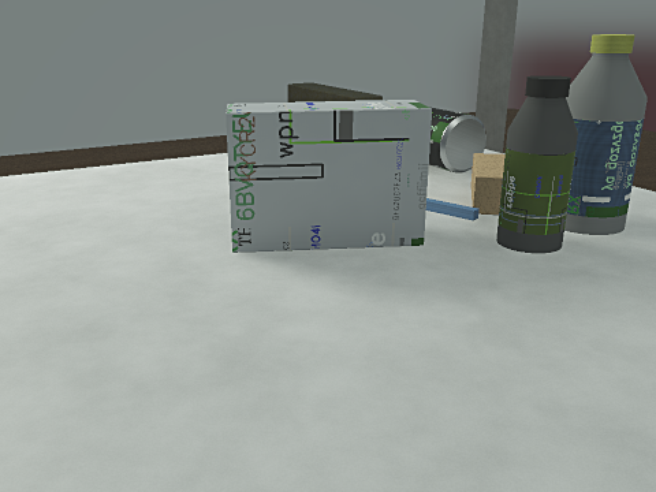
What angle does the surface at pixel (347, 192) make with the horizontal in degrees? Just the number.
90

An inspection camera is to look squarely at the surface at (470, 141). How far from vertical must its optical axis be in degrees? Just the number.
90

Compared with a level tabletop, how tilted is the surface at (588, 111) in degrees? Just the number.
90

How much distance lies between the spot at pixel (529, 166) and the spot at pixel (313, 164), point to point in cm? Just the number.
16

